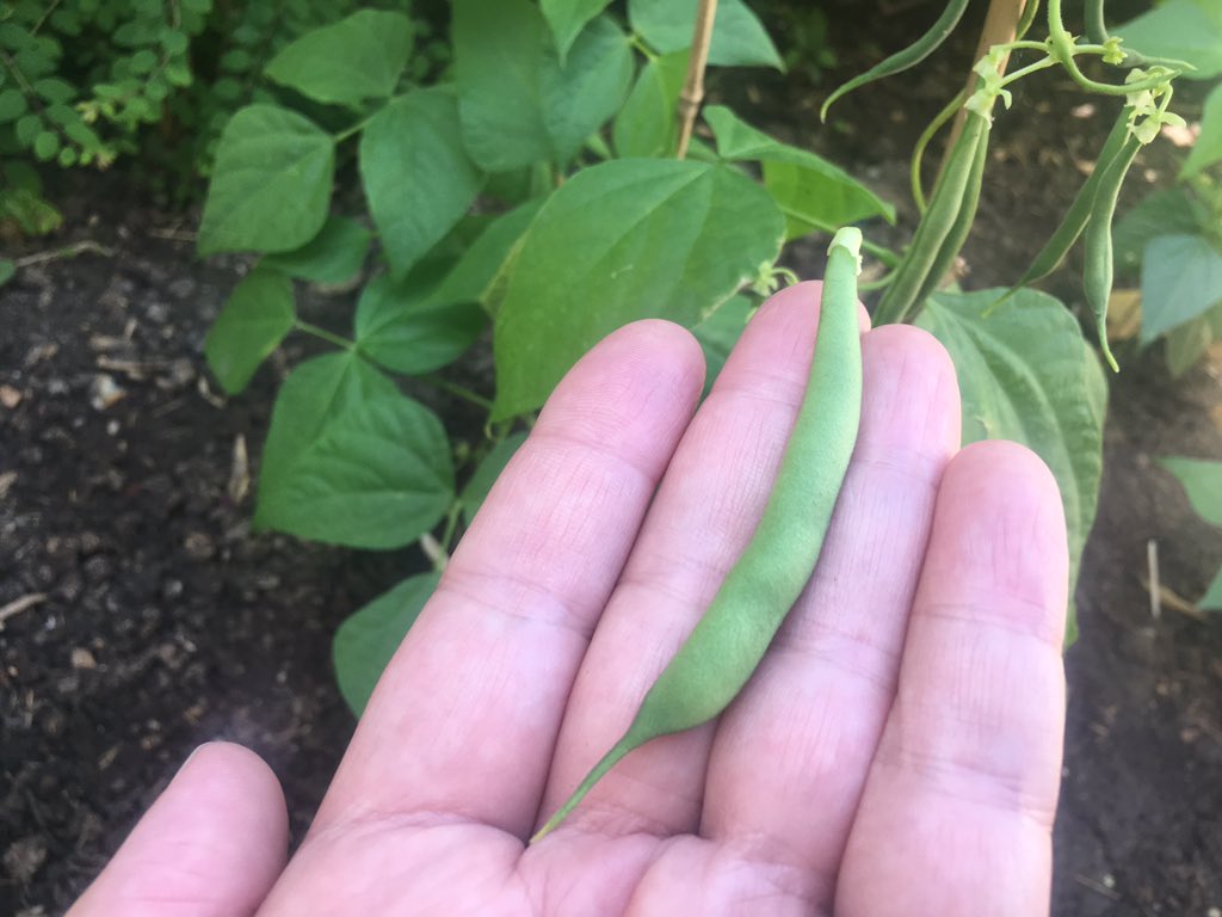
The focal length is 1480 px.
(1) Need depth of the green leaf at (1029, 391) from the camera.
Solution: 31.5 centimeters
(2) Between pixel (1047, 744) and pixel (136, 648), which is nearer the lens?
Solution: pixel (1047, 744)
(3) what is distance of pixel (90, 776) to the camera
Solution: 36.2 centimeters
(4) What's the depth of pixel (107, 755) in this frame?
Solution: 36.5 centimeters
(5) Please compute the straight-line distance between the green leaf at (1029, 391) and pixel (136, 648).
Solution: 22.9 centimeters
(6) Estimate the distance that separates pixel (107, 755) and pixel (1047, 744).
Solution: 23.0 centimeters
